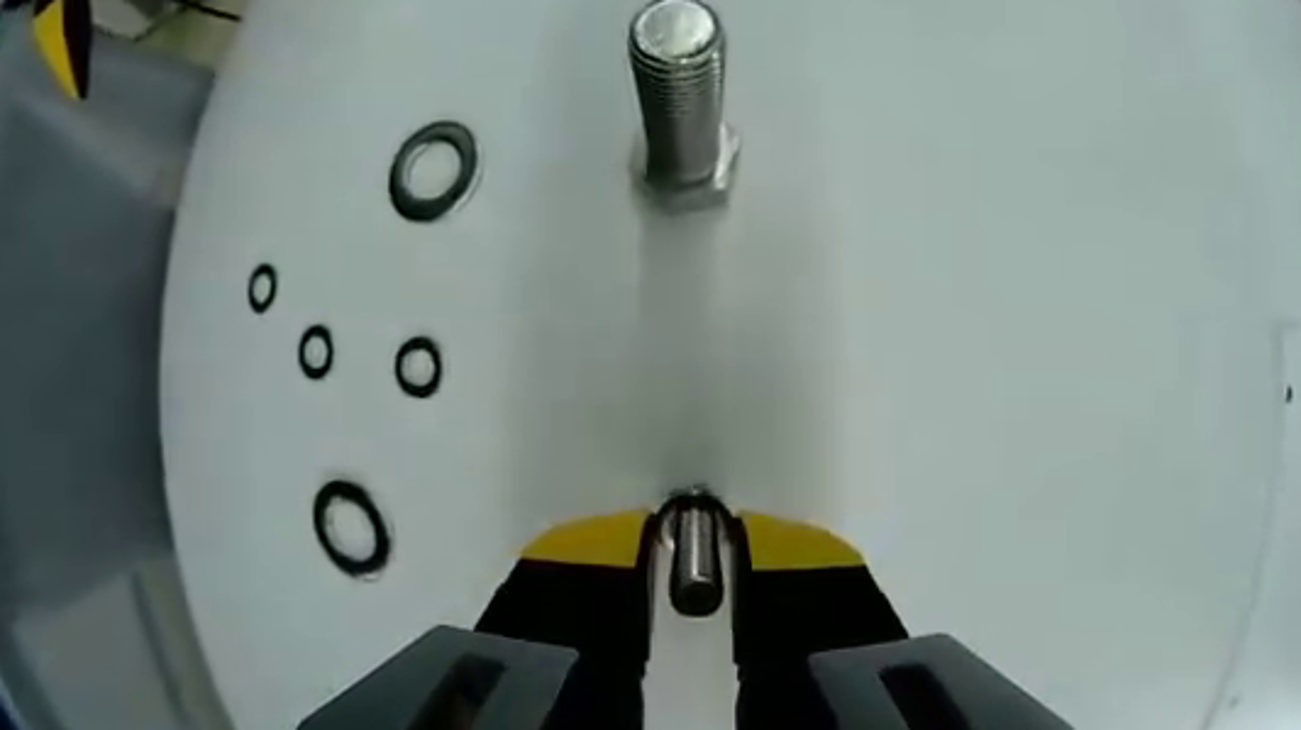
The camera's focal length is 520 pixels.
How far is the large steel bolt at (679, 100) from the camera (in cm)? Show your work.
Actual size ≈ 1.7 cm
Edge pixels: (641, 105), (724, 95)
Apparent size = √((724 - 641)² + (105 - 95)²) = 84 px
Depth = focal length · actual size / apparent size = 520 · 1.7 / 84 = 10.5 cm
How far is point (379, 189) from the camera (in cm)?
15.5
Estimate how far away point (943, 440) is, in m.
0.132
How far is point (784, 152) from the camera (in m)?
0.150
